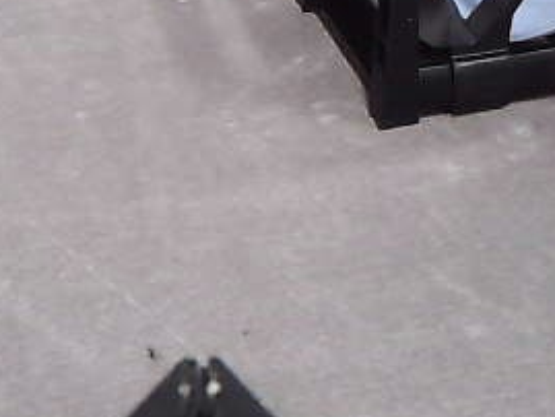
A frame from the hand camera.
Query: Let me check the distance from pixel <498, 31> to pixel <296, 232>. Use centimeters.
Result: 12 cm
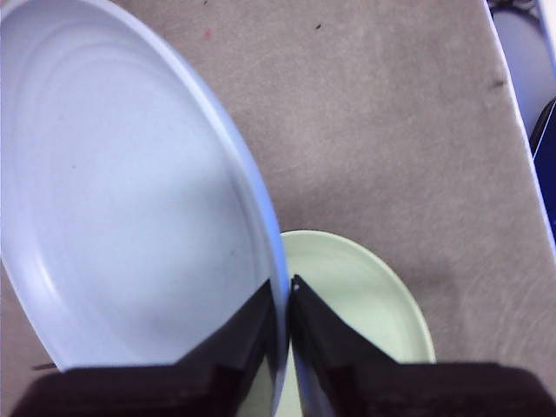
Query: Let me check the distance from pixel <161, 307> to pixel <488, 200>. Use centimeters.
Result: 23 cm
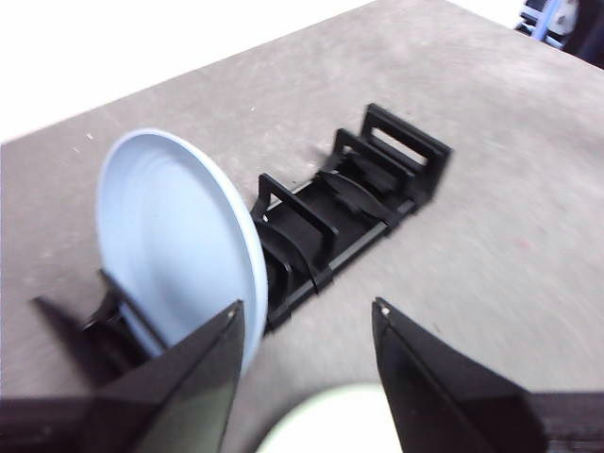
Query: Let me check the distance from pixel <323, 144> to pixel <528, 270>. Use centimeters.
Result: 29 cm
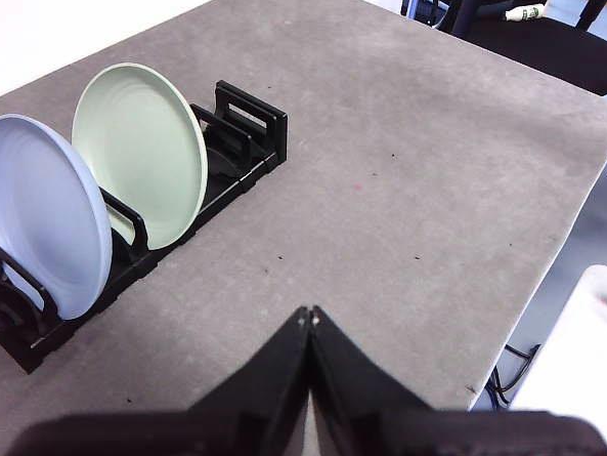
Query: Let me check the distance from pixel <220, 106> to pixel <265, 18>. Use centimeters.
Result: 36 cm
